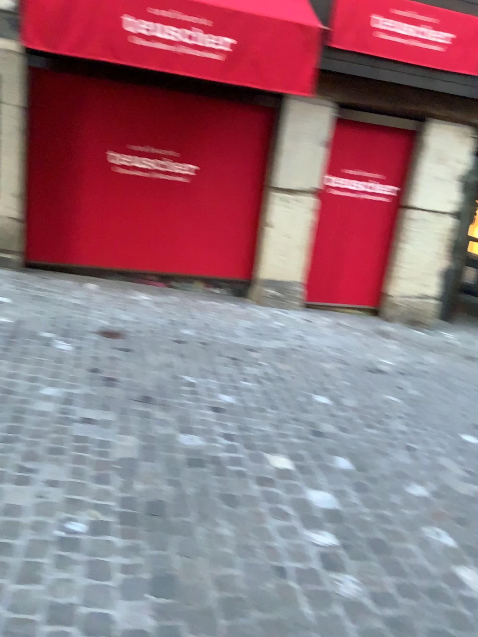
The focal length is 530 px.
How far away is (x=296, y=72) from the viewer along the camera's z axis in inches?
176

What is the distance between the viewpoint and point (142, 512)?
203 centimetres

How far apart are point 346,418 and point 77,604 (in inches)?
84.6

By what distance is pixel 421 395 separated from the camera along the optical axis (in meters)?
4.04

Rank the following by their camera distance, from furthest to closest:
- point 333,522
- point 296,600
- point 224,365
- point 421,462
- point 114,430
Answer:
point 224,365
point 421,462
point 114,430
point 333,522
point 296,600

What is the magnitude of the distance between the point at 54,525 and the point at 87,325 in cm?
240

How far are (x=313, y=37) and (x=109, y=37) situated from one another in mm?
1683

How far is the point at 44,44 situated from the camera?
4047 millimetres

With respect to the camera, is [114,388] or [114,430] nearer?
[114,430]

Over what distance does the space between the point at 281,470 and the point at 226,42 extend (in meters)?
3.42

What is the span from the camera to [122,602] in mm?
1579

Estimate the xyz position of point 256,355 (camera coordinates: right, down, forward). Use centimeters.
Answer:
(15, 35, 422)

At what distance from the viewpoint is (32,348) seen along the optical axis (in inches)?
136

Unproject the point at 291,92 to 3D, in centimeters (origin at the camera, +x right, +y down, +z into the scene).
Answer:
(46, -188, 452)

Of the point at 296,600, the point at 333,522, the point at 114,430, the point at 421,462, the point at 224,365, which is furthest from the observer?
the point at 224,365

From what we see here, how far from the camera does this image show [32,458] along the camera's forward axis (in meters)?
2.24

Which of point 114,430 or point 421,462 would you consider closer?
point 114,430

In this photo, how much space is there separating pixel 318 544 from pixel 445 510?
0.81 meters

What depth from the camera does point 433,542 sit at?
2211 mm

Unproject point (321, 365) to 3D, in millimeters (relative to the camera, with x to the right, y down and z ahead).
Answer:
(672, 439, 4270)

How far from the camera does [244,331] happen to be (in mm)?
4824

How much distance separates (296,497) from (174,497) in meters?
0.55
